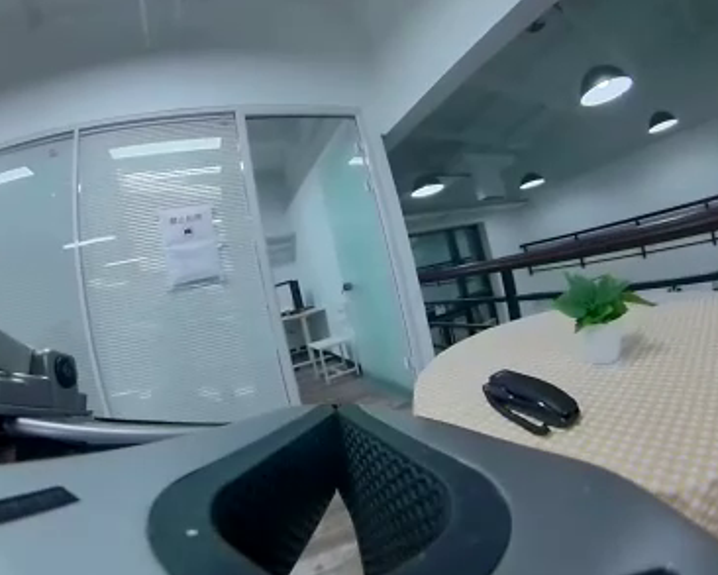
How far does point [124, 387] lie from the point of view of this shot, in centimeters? 135.7
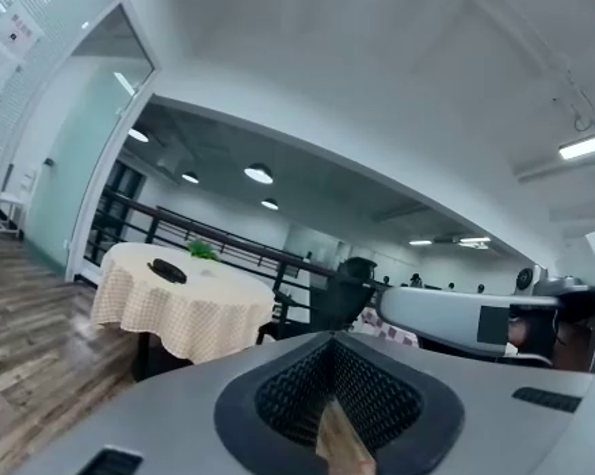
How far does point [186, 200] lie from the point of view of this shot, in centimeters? 683.6
